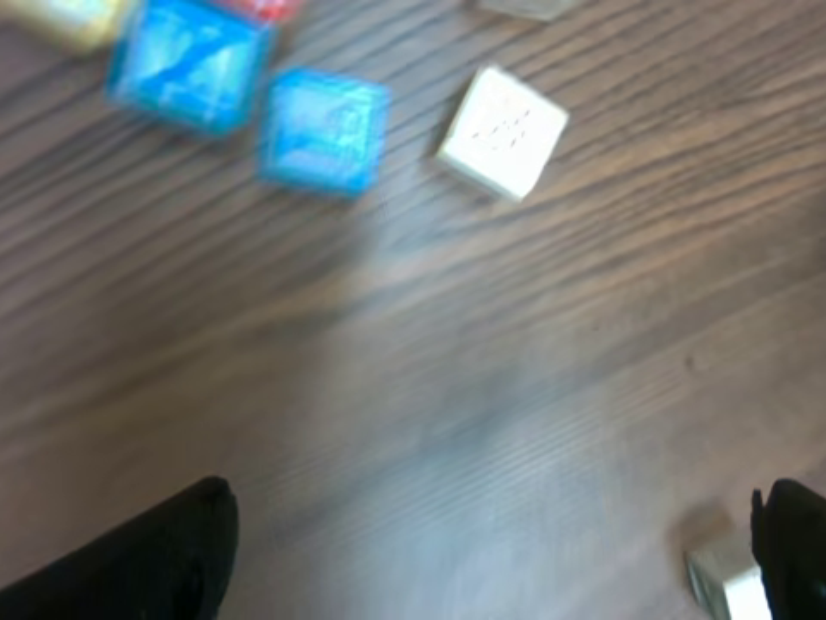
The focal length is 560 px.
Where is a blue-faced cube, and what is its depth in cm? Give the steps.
Pixel: (326, 114)
Edges: (313, 188), (334, 76)
Apparent size = sqrt((334 - 313)^2 + (188 - 76)^2) = 114 px
Actual size: about 3.1 cm
Distance from the camera = focal length * actual size / apparent size = 560 * 3.1 / 114 = 15.2 cm
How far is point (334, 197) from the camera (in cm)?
18.8
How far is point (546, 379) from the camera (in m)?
0.223
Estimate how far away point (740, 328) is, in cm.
24.6
